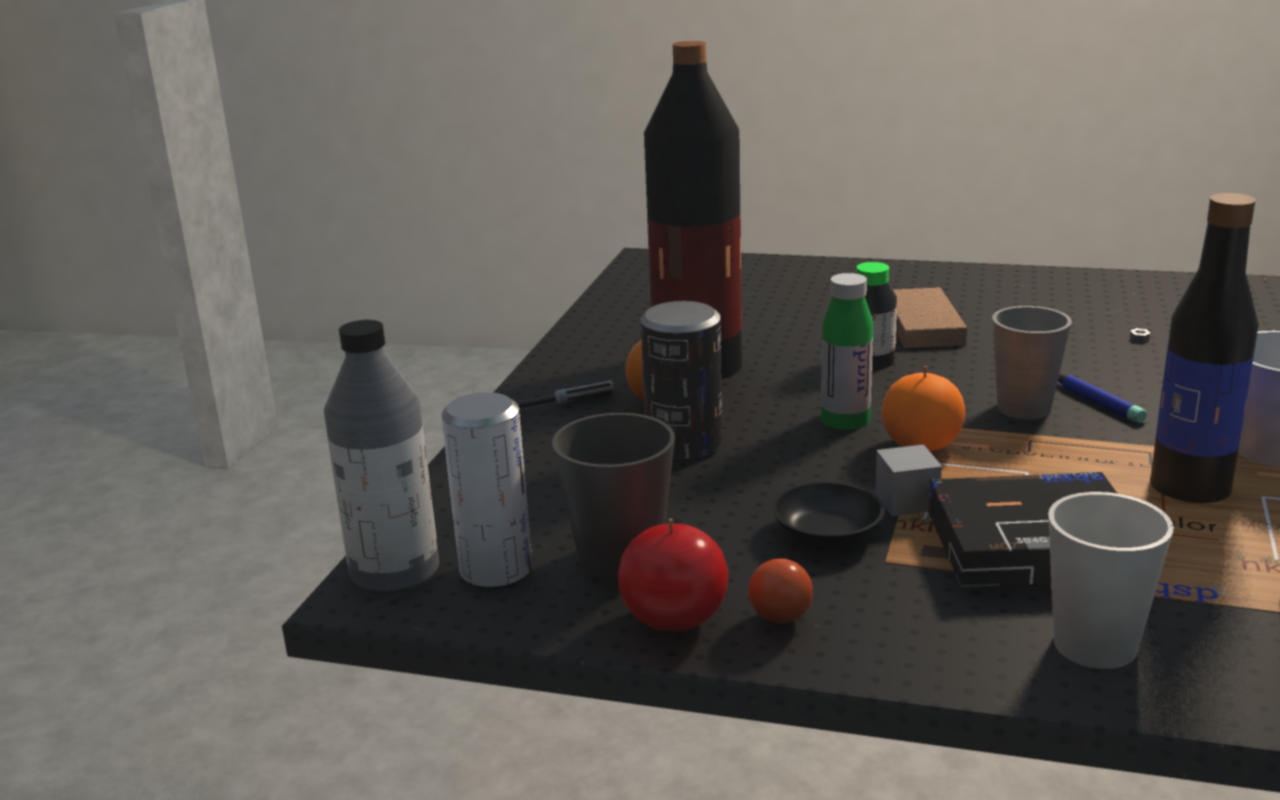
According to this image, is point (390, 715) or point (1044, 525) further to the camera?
point (390, 715)

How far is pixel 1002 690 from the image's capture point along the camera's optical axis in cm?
80.2

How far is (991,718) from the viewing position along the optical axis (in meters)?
0.782

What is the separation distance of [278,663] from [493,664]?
5.354ft

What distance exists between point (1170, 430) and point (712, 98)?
0.480 m

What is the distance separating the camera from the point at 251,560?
270.9 cm

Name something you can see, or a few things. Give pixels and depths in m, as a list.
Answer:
- bottle [1208,364]: 0.955 m
- can [684,374]: 1.067 m

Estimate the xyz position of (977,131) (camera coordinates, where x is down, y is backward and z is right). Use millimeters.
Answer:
(-663, -3223, 833)

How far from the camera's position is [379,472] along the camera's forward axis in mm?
898

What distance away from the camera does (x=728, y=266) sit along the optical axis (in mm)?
1217

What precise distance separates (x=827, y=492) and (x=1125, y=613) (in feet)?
0.891

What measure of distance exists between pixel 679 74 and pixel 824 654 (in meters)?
0.562

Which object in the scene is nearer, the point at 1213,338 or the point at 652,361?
the point at 1213,338

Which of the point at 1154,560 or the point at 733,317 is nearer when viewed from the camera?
the point at 1154,560

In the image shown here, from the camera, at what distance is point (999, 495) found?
96.5 cm

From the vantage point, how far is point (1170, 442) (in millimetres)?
996

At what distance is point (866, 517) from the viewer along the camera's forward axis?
988mm

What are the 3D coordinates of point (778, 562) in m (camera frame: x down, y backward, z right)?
(0.108, -0.868, 0.092)
